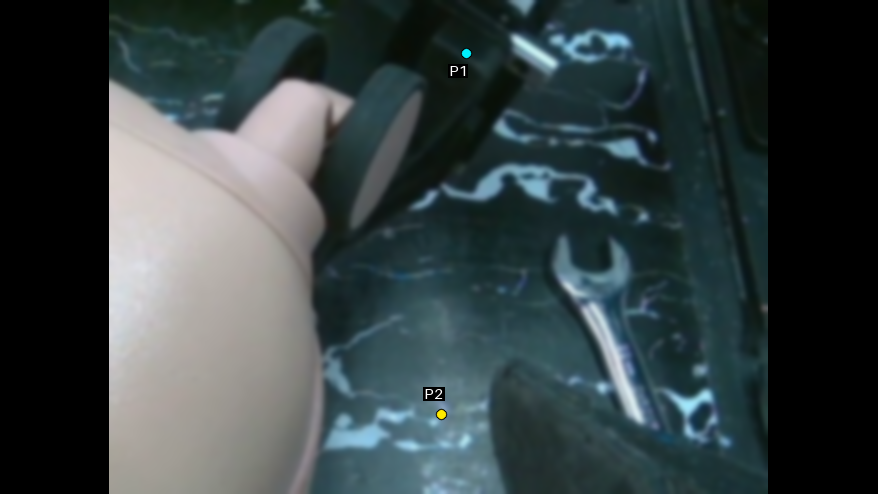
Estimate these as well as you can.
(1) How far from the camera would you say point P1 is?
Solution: 10.3 inches
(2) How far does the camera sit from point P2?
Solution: 15.5 inches
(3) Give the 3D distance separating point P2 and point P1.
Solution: 7.7 inches
